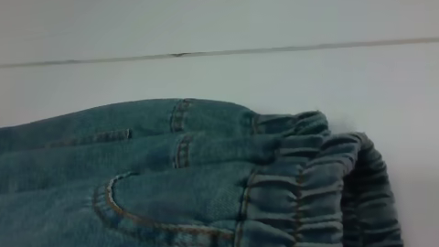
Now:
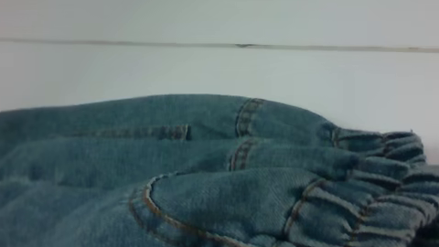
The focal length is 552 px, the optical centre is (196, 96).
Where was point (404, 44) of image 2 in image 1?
[316, 37]
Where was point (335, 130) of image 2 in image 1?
[254, 117]
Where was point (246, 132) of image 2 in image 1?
[180, 129]
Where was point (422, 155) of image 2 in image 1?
[326, 130]
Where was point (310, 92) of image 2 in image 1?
[237, 89]
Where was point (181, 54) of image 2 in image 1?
[123, 68]
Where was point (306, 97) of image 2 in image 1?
[234, 93]
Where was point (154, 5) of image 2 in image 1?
[96, 25]
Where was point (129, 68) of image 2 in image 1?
[75, 86]
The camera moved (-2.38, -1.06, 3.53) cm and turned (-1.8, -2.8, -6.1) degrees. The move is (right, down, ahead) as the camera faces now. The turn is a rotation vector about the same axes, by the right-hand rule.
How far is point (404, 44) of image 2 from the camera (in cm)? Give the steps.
In image 1: (316, 37)
Lens distortion: small
With the camera's turn undone = (316, 37) rotated by (1.8, 2.8, 6.1) degrees = (352, 33)
Parallax in x = 352 − 404 = -52 px
Pixels from centre = 352 − 196 = 156 px
Depth = (focal length × move right − pixels from centre × move ahead) ÷ parallax = (552 × (-2.38) − 156 × 3.53) ÷ (-52) = (-1313.76 − 550.68) ÷ (-52) = -1864.44 ÷ (-52) = 35.9 cm
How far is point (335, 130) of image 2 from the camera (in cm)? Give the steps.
In image 1: (254, 117)
Lens distortion: small
With the camera's turn undone = (254, 117) rotated by (1.8, 2.8, 6.1) degrees = (280, 107)
Parallax in x = 280 − 335 = -55 px
Pixels from centre = 280 − 196 = 84 px
Depth = (focal length × move right − pixels from centre × move ahead) ÷ parallax = (552 × (-2.38) − 84 × 3.53) ÷ (-55) = (-1313.76 − 296.52) ÷ (-55) = -1610.28 ÷ (-55) = 29.3 cm
